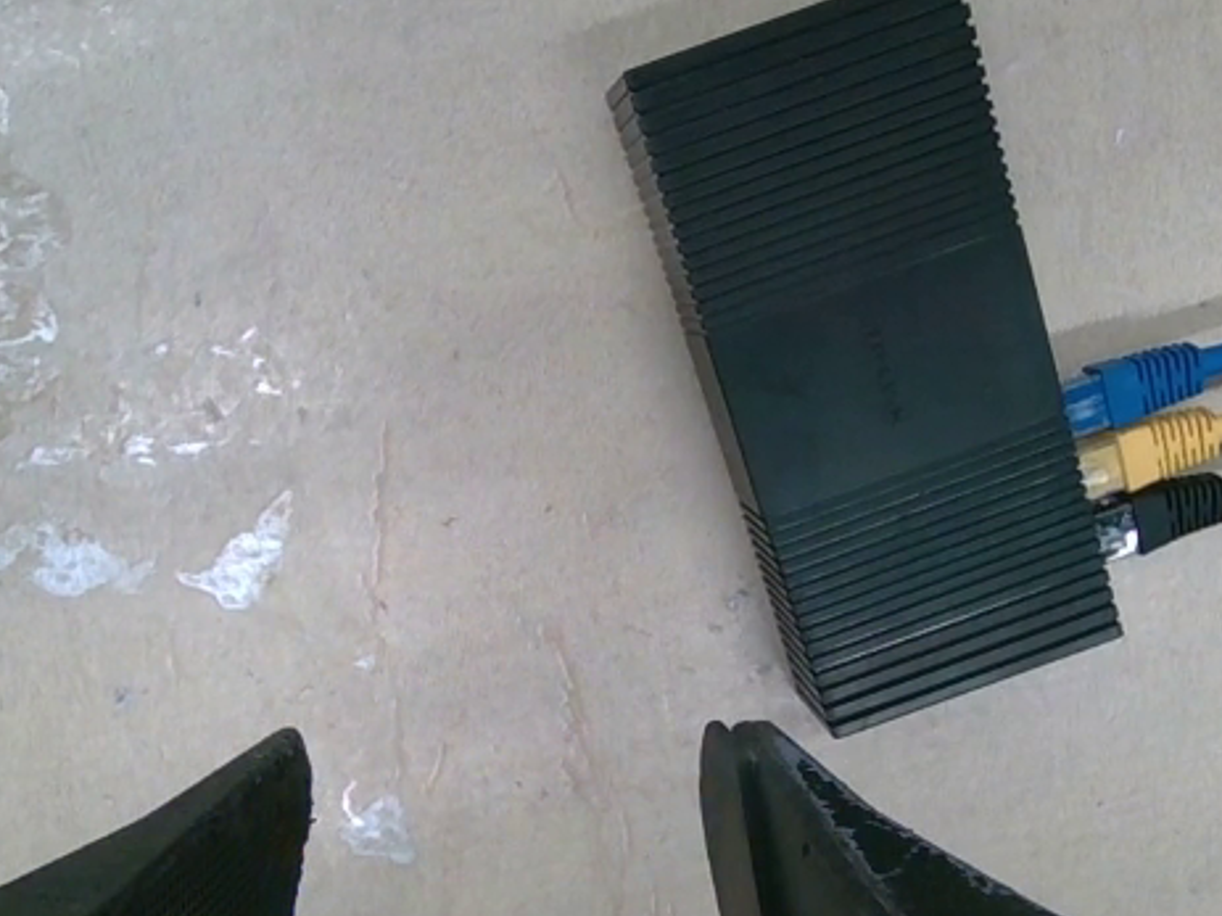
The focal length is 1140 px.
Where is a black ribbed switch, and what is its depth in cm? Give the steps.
Position in the image: (806, 133)
Endpoints: (779, 19), (990, 678)
Apparent size = sqrt((990 - 779)^2 + (678 - 19)^2) = 692 px
Physical size ≈ 13.7 cm
Depth = focal length * physical size / apparent size = 1140 * 13.7 / 692 = 22.6 cm
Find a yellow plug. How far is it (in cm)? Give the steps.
Position in the image: (1165, 444)
Endpoints: (1082, 474), (1213, 431)
Apparent size = sqrt((1213 - 1082)^2 + (474 - 431)^2) = 138 px
Physical size ≈ 2.9 cm
Depth = focal length * physical size / apparent size = 1140 * 2.9 / 138 = 24.0 cm
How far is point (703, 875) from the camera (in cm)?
27.4
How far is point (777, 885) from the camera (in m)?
0.119
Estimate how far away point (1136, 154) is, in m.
0.242
